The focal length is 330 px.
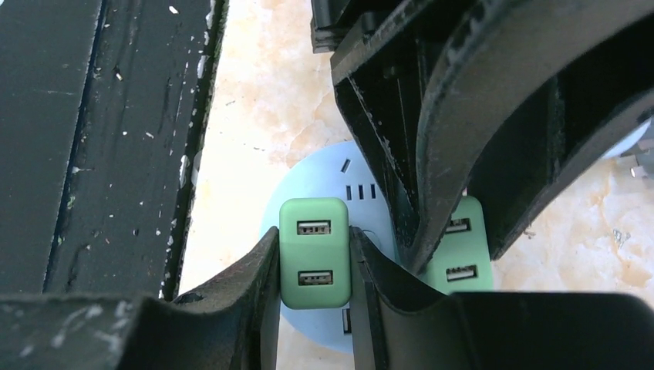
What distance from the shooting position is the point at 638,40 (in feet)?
0.214

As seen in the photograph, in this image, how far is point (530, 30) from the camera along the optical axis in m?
0.038

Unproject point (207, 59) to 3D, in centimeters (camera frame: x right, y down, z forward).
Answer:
(-7.2, -7.7, 20.0)

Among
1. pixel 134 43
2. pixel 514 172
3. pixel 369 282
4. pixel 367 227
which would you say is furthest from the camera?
pixel 134 43

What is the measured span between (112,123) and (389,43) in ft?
0.601

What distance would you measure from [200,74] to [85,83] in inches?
2.52

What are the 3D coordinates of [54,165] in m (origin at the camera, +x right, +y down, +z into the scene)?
(-0.151, -0.012, 0.183)

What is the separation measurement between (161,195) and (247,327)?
5.81 inches

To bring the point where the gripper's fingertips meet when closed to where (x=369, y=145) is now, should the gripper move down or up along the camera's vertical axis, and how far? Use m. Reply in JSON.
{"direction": "up", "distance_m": 0.036}

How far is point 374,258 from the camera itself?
0.102 metres

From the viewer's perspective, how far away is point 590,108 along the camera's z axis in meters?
0.078

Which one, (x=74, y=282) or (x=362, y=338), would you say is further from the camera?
(x=74, y=282)

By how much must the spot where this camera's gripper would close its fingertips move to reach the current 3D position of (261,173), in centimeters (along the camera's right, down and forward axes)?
(-3.5, -2.9, 4.8)

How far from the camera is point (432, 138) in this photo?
67 mm

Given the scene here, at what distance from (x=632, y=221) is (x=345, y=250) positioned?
0.695ft

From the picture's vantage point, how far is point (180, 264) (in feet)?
0.619

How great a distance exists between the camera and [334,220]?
0.394 feet

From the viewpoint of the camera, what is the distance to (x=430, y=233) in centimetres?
10.4

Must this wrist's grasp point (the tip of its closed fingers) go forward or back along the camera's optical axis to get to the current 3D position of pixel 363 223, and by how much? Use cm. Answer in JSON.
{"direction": "forward", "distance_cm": 2.3}

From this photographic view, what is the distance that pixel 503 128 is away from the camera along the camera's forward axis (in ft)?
0.345

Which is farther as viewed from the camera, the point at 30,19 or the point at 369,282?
the point at 30,19

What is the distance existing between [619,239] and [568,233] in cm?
3.5

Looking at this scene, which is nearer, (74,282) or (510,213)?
(510,213)

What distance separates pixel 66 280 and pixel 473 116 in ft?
0.709

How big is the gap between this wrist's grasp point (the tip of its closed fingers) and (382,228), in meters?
0.039

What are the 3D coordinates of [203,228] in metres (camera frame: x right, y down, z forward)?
(-0.071, 0.024, 0.191)

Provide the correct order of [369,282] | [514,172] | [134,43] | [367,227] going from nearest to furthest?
[369,282]
[514,172]
[367,227]
[134,43]
